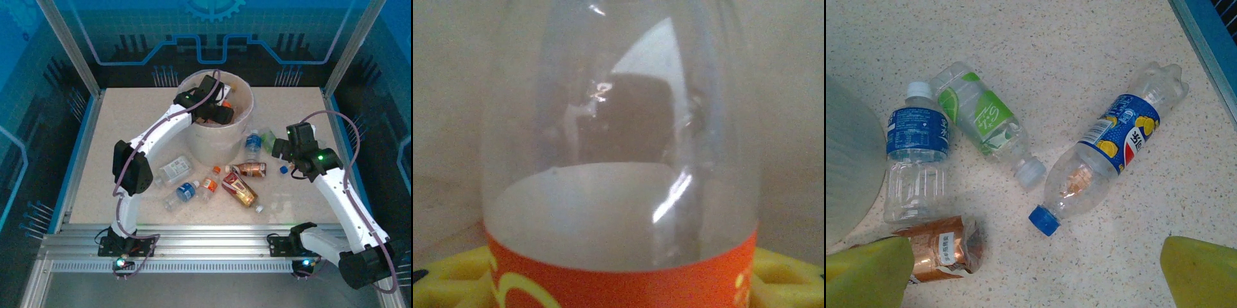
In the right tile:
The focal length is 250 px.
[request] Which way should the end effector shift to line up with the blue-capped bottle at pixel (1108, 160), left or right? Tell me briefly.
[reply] Hmm, right.
